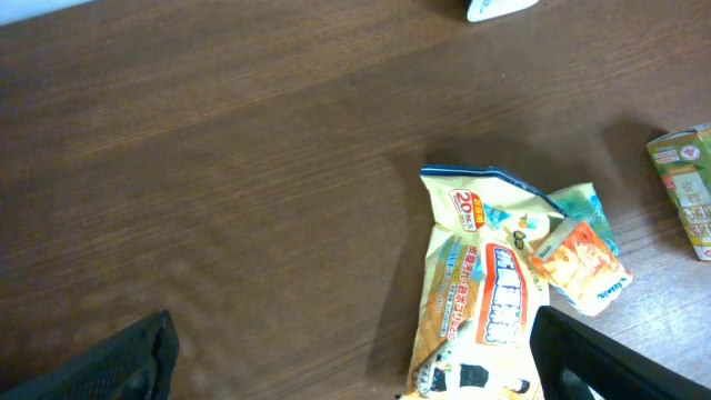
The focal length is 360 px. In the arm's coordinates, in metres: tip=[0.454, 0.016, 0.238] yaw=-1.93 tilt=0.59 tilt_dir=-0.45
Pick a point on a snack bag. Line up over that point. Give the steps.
Snack bag: pixel (484, 290)
Going straight down, the gripper lands at: (339, 271)
Gap right in the image ≈ 0.118 m
Gap up in the image ≈ -0.011 m
Image right, in the arm's axes = (cos(yaw), sin(yaw)) = (cos(-1.93), sin(-1.93)) = (-0.352, -0.936)
Image up, in the arm's axes = (-sin(yaw), cos(yaw)) = (0.936, -0.352)
Move = gap right × image right + gap up × image up = 0.118 × (-0.352, -0.936) + (-0.011) × (0.936, -0.352) = (-0.052, -0.107) m
Goal = tip + move = (0.454, 0.016) + (-0.052, -0.107) = (0.402, -0.091) m
Length of the move = √((-0.052)² + (-0.107)²) = 0.119 m
Lined up to begin with (within 0.02 m)? 0.119 ≥ 0.02, so no
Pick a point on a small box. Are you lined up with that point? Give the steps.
Small box: pixel (680, 150)
Going straight down, the gripper lands at: (339, 271)
Gap right in the image ≈ 0.328 m
Gap up in the image ≈ 0.118 m
Image right, in the arm's axes = (cos(yaw), sin(yaw)) = (cos(-1.93), sin(-1.93)) = (-0.352, -0.936)
Image up, in the arm's axes = (-sin(yaw), cos(yaw)) = (0.936, -0.352)
Move = gap right × image right + gap up × image up = 0.328 × (-0.352, -0.936) + 0.118 × (0.936, -0.352) = (-0.005, -0.349) m
Goal = tip + move = (0.454, 0.016) + (-0.005, -0.349) = (0.449, -0.333) m
Length of the move = √((-0.005)² + (-0.349)²) = 0.349 m
Lined up (within 0.02 m)? 0.349 ≥ 0.02, so no
